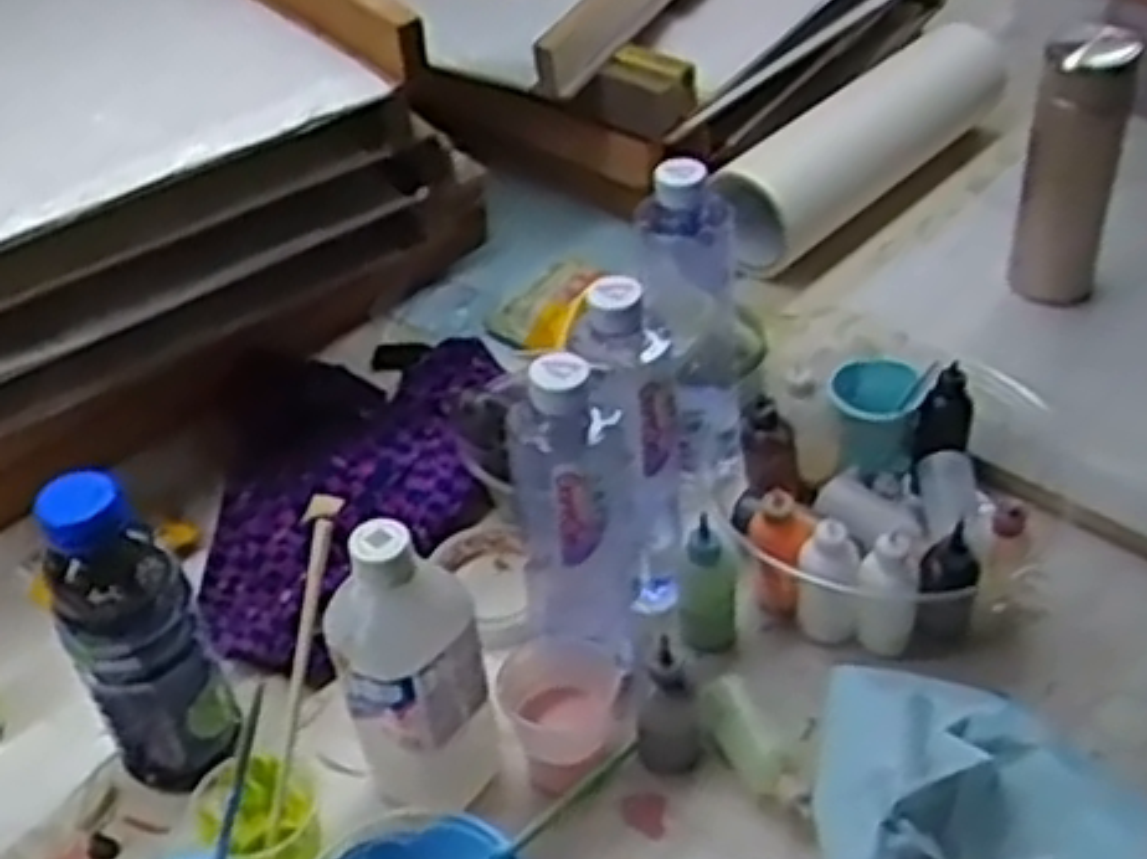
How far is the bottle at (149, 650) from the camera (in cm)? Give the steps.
Edges: (68, 472), (195, 787)
Physical size ≈ 18.8 cm
Size in the image = √((195 − 68)² + (787 − 472)²) = 340 px
Focal length ≈ 1380 px
Distance from the camera = focal length × physical size ÷ size in the image = 1380 × 18.8 ÷ 340 = 76.3 cm
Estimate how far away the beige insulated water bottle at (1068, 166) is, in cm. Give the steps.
Edges: (1099, 25), (1046, 305)
Physical size ≈ 23.8 cm
Size in the image = √((1099 − 1046)² + (305 − 25)²) = 285 px
Distance from the camera = focal length × physical size ÷ size in the image = 1380 × 23.8 ÷ 285 = 115.2 cm
